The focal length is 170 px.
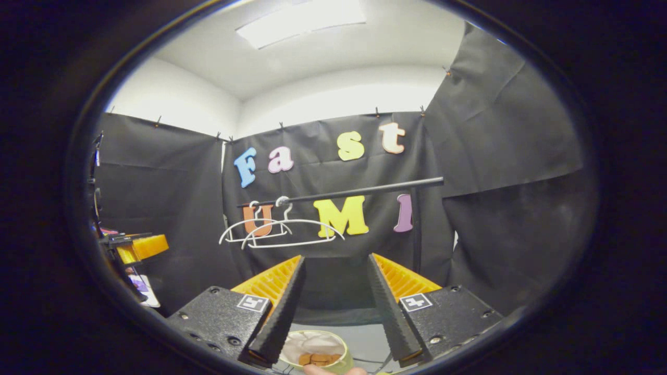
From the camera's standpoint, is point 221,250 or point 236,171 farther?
point 236,171

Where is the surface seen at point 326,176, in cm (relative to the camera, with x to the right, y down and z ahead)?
(-4.4, -9.2, 87.2)

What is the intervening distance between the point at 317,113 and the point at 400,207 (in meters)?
0.81

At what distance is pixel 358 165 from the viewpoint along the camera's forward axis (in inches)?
34.24

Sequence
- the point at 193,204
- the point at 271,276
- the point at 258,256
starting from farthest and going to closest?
1. the point at 258,256
2. the point at 193,204
3. the point at 271,276

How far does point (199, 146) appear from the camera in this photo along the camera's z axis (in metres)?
0.74

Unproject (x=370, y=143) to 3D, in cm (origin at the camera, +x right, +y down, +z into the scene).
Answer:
(19.8, -30.5, 88.0)

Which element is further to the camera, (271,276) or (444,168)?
(444,168)

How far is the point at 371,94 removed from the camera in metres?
0.95

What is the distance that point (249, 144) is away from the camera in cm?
89.5

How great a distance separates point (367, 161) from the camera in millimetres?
870

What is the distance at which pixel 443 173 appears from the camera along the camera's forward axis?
77.4cm

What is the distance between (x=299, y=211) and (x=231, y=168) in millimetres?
523

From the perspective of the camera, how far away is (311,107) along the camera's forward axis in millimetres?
961

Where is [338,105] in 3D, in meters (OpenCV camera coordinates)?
(0.027, -0.635, 0.948)

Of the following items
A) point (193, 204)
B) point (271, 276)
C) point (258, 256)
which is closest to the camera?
point (271, 276)

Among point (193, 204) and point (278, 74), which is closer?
point (193, 204)

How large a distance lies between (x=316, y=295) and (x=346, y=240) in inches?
16.70

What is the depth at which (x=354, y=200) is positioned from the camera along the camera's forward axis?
2.823ft

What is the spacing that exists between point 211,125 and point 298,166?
746 mm

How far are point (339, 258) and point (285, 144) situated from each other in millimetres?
793

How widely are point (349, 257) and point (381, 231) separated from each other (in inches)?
9.18

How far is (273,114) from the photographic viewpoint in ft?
3.18
